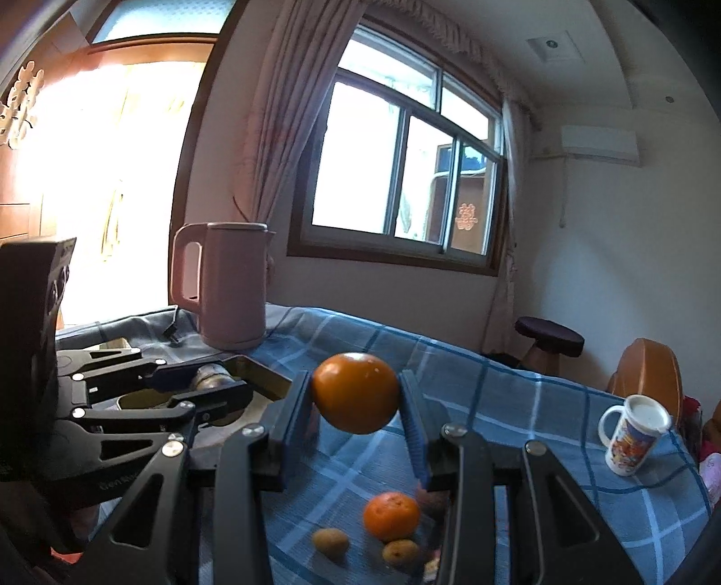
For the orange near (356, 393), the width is 0.034 metres.
